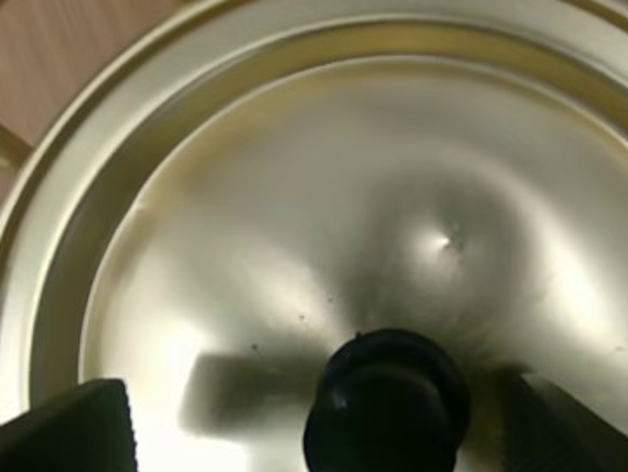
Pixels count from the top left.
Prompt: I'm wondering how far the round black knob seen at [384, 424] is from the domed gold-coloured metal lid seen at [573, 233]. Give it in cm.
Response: approx. 5.2 centimeters

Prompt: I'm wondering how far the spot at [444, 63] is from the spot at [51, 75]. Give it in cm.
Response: approx. 13.6 centimeters

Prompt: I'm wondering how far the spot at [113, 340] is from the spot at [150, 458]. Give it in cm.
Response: approx. 2.6 centimeters

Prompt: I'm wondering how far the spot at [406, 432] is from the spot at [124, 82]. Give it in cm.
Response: approx. 8.7 centimeters

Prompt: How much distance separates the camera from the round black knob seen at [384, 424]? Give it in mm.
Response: approx. 114 millimeters

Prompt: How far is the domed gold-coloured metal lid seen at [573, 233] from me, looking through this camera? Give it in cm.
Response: approx. 12.6 centimeters

